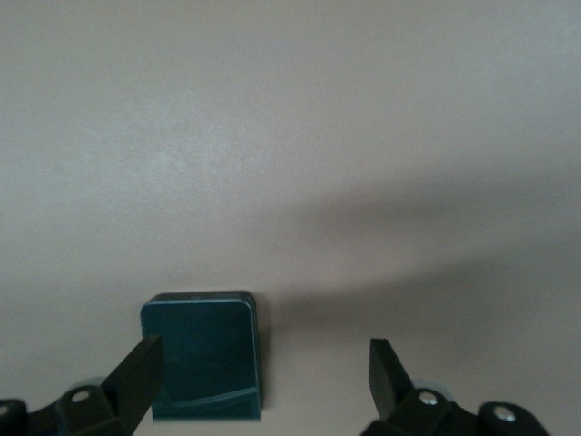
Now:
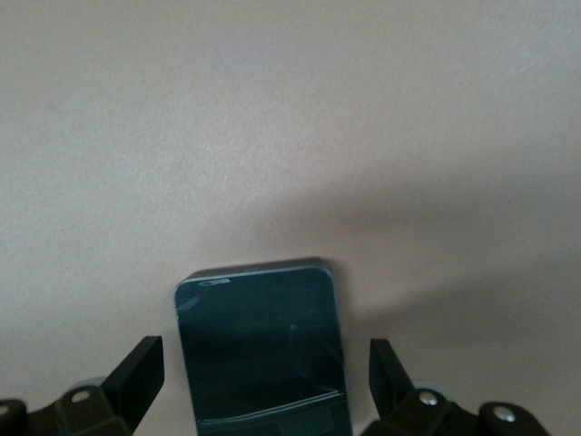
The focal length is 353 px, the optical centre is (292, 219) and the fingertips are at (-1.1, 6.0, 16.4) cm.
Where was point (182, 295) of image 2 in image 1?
[146, 314]
